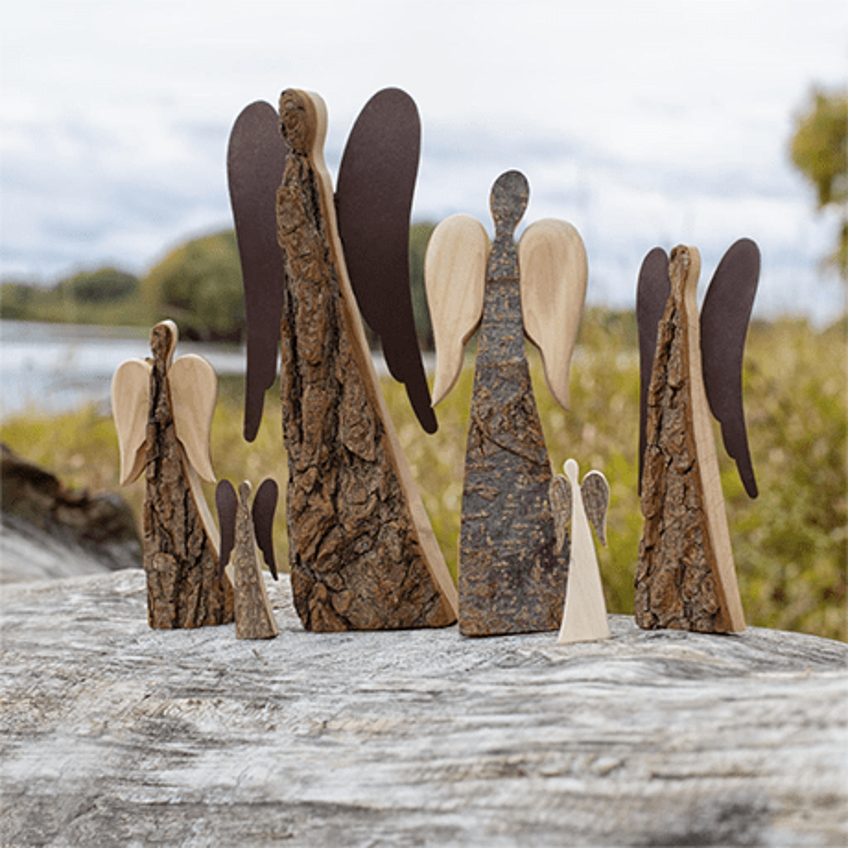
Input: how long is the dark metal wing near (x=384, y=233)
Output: Maybe 18.7 centimetres.
